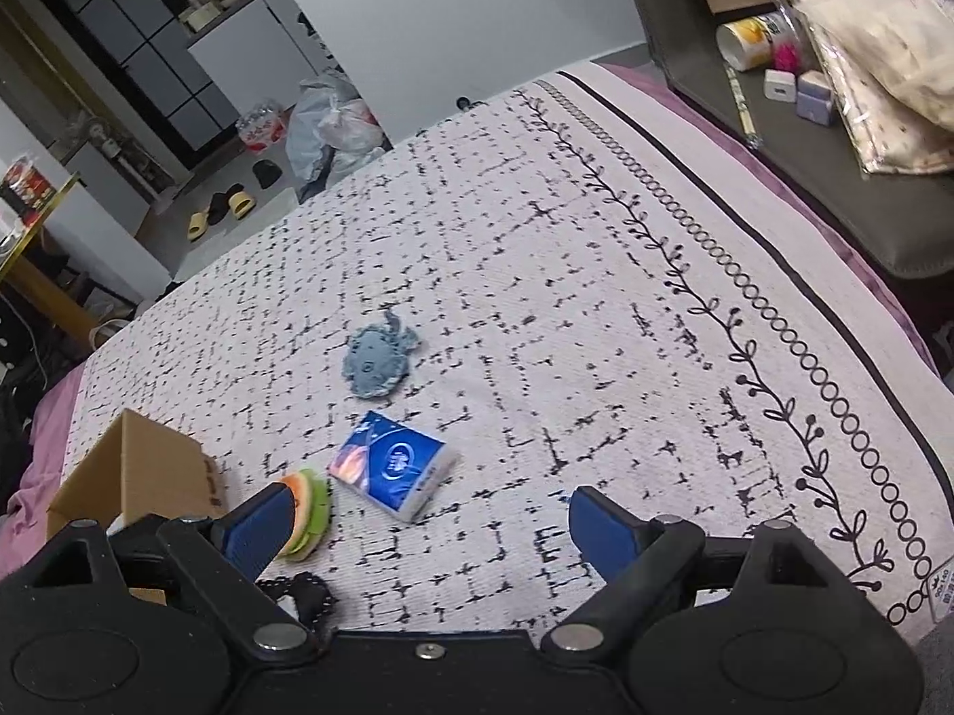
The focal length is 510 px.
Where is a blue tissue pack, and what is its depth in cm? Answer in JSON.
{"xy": [390, 462], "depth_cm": 30.3}
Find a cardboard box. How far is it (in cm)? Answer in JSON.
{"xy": [142, 468], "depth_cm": 30.2}
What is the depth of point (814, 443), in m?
0.196
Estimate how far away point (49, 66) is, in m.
2.079
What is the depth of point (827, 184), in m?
0.295
